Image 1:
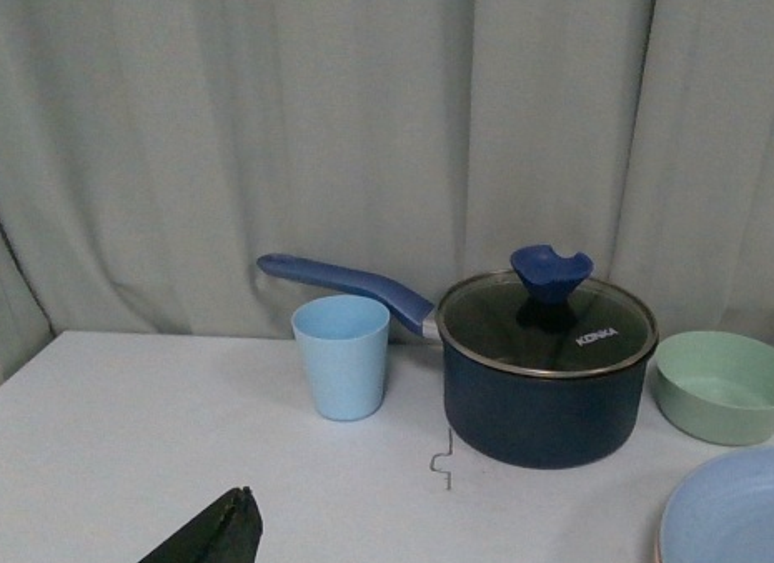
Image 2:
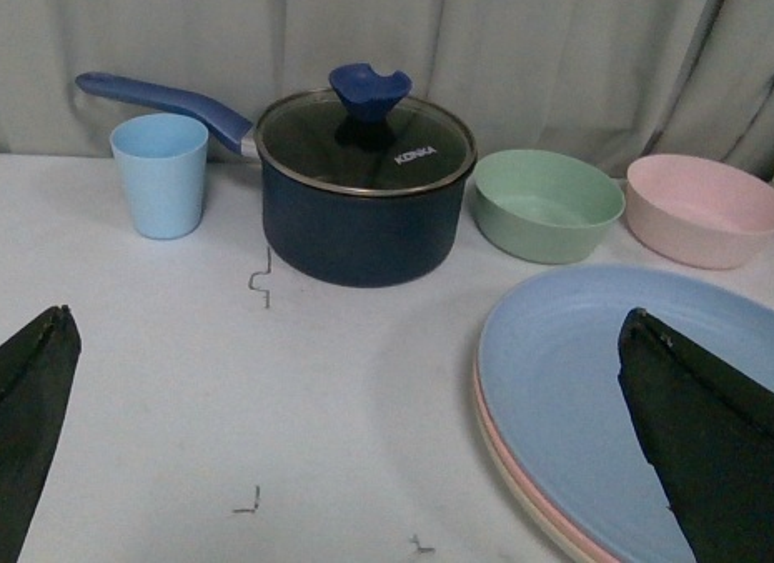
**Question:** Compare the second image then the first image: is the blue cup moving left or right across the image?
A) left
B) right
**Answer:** B)

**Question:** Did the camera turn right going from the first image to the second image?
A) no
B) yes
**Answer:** B)

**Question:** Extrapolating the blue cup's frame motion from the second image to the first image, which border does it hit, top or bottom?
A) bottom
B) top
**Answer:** A)

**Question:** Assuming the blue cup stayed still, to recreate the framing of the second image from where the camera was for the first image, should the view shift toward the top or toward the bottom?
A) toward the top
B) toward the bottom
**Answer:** B)

